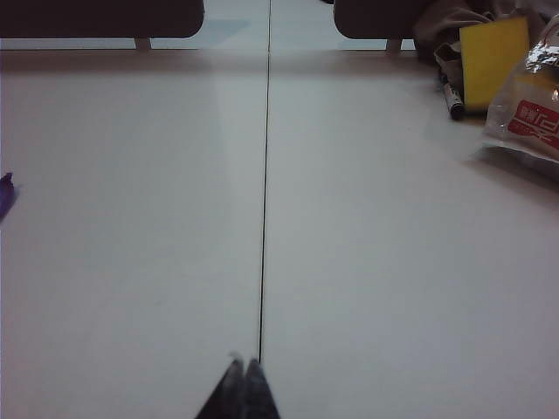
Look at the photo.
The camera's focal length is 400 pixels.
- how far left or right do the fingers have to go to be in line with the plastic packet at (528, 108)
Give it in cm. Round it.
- right by 21 cm
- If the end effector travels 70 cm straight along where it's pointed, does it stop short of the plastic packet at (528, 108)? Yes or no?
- no
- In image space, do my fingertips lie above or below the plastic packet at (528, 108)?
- below
